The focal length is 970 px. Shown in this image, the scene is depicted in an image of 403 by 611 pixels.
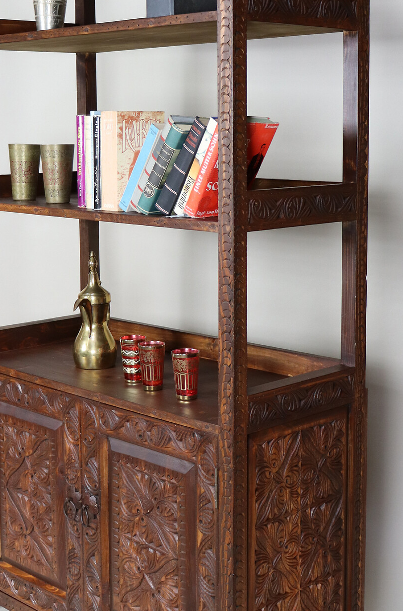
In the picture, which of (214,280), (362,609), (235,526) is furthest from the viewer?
(214,280)

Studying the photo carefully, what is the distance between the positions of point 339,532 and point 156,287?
131cm

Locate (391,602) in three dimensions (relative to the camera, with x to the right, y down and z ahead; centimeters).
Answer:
(60, 93, 311)

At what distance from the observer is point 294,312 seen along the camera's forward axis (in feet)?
10.5

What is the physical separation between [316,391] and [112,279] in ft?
4.75

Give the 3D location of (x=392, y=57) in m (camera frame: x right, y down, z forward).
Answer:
(0.57, -0.74, 2.87)

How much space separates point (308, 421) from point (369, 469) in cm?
77

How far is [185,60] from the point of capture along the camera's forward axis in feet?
10.9

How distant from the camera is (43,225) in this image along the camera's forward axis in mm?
3905

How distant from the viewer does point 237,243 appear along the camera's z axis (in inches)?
85.3

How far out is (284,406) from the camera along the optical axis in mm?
2353

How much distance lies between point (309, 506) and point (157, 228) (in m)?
1.39

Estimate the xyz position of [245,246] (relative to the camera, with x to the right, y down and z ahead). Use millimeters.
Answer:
(99, -133, 2172)

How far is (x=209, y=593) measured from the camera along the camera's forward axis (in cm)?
237

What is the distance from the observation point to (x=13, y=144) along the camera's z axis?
297cm

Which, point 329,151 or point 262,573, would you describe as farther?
point 329,151

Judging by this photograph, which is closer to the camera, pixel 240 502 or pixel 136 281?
pixel 240 502

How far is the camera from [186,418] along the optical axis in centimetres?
234

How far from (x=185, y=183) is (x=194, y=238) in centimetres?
106

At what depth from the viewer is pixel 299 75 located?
10.1ft

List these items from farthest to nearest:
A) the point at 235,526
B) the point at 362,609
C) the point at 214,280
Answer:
the point at 214,280, the point at 362,609, the point at 235,526

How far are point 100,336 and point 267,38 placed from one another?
1.05 metres
